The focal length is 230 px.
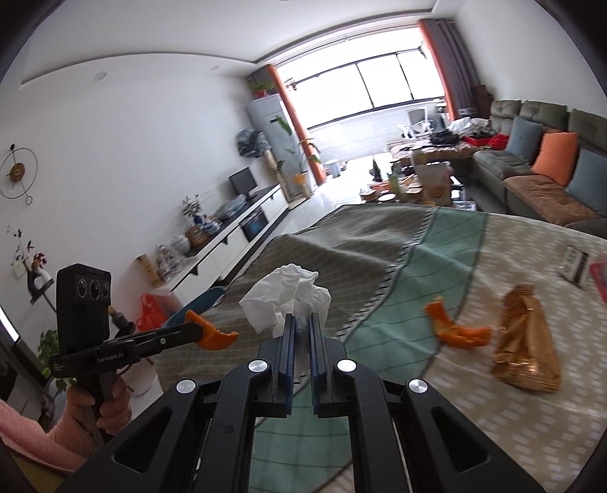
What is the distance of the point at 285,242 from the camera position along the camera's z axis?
35.4cm

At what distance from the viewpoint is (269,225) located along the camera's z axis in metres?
2.45

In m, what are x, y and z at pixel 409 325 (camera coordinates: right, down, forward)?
(0.095, 0.056, 0.181)

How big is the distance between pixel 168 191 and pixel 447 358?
2156mm

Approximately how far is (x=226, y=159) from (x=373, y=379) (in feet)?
9.14

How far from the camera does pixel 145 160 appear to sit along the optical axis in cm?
153.4

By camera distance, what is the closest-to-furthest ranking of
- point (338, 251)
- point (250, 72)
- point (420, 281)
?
point (420, 281)
point (338, 251)
point (250, 72)

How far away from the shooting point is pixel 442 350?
14.6cm

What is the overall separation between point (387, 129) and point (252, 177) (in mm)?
2718

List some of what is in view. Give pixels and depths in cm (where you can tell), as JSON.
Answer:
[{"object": "gold wrapper", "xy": [527, 341]}, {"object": "TV cabinet", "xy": [227, 242], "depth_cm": 191.4}, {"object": "crumpled white tissue", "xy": [288, 296], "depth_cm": 13.5}, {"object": "small striped packet", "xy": [576, 265]}]

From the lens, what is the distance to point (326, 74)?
10.931ft

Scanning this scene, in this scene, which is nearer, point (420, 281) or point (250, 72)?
point (420, 281)

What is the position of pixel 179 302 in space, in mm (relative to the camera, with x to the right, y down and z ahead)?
(-844, 292, 1455)

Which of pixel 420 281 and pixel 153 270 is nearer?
pixel 420 281

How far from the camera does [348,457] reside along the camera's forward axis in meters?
0.11

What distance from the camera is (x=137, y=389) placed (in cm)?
110.8

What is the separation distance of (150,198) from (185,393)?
6.605ft

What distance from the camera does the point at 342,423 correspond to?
0.457 feet
